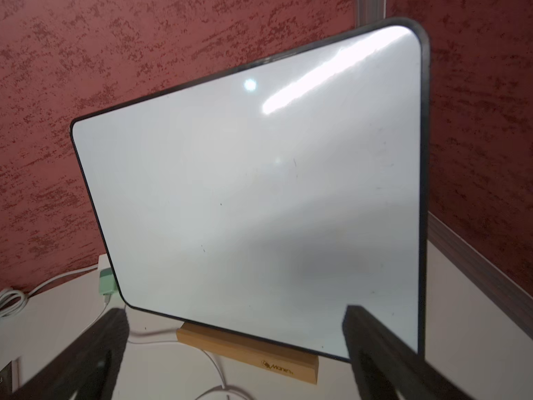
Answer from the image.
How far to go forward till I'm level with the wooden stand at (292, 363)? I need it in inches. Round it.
Approx. 4 inches.

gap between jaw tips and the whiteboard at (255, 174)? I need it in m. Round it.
roughly 0.16 meters

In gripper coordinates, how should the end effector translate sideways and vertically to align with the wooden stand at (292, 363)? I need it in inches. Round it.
Shift 3 inches to the right and 8 inches down.

